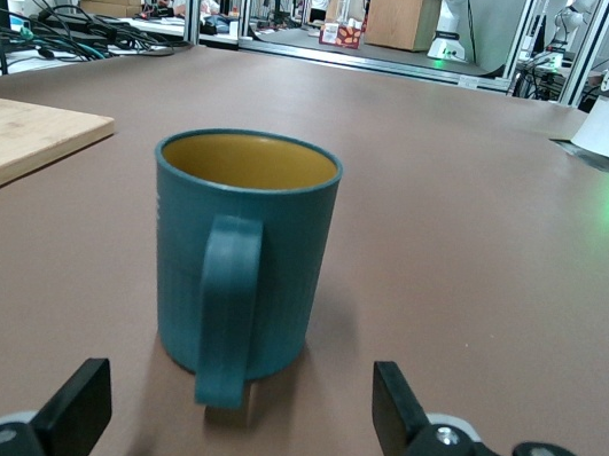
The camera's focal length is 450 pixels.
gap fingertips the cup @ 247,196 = 6.4cm.
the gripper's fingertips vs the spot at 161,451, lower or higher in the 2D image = Higher.
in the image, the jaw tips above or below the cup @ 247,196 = Below.
